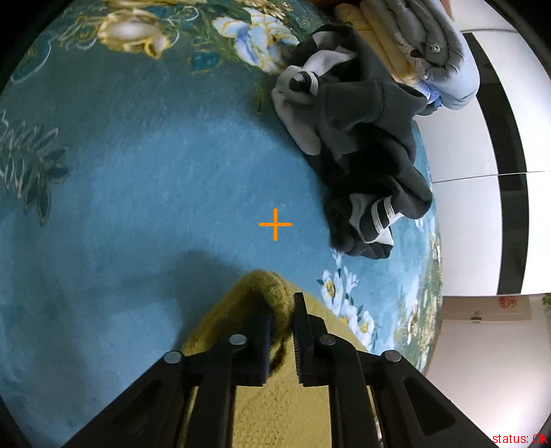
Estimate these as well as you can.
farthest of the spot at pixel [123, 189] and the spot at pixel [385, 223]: The spot at pixel [385, 223].
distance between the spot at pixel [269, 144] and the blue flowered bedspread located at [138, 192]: 142 mm.
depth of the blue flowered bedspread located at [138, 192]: 125 mm.
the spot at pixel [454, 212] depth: 1109 mm.
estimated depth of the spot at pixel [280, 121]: 223 mm.
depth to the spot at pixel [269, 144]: 209 mm.
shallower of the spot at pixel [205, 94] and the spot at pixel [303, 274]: The spot at pixel [205, 94].
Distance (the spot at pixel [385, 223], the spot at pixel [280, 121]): 173 mm.
